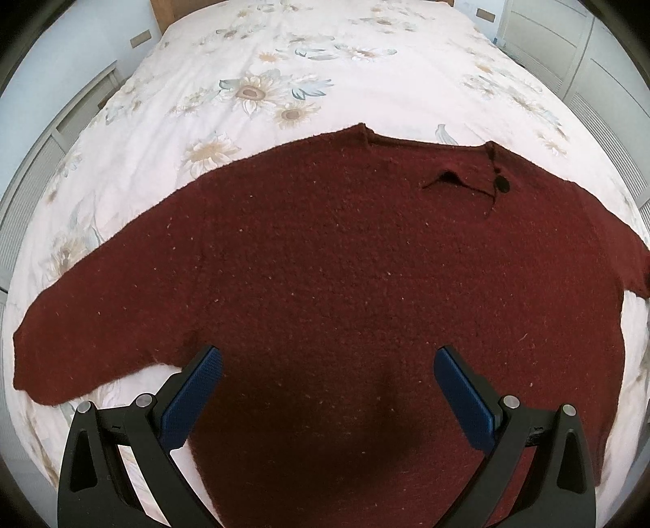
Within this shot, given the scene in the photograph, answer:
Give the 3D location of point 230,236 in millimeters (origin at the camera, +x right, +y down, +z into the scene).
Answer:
(-75, -29, 186)

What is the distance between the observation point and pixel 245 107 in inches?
10.74

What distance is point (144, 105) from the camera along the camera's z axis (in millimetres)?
334

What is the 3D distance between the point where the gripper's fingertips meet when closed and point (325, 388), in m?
0.04

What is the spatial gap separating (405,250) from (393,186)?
2.44 inches

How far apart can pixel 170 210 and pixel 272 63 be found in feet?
1.23

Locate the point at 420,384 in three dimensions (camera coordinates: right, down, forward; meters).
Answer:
(0.063, 0.074, 0.146)

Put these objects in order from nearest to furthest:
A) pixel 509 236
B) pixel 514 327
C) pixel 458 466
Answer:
pixel 458 466 → pixel 514 327 → pixel 509 236

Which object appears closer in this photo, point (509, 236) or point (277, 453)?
point (277, 453)

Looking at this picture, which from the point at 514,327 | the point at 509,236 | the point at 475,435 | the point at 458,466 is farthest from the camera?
the point at 509,236

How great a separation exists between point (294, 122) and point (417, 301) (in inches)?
9.21

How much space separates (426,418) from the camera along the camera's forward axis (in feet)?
0.45

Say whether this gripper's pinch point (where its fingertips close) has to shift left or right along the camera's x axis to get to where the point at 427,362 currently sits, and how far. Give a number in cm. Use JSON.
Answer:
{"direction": "right", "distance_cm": 6.9}

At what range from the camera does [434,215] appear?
19.3 centimetres

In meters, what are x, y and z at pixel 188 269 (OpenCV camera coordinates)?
(-0.108, -0.003, 0.176)

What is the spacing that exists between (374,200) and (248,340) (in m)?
0.14

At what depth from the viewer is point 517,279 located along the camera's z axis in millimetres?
169

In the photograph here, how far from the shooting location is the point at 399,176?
207 millimetres

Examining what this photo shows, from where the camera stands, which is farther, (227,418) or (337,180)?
(337,180)

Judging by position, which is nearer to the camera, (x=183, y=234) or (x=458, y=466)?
(x=458, y=466)

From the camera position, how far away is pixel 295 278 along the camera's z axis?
17.4 cm

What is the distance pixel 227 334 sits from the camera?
15.9cm

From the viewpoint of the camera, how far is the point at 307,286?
0.17m

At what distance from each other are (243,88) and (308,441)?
1.488 ft

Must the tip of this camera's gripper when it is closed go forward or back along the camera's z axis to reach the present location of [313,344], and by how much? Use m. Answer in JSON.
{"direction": "forward", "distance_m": 0.027}

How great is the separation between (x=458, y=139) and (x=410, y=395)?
11.12 inches

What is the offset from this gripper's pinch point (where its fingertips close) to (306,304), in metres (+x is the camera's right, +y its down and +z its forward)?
(-0.013, -0.014, 0.037)
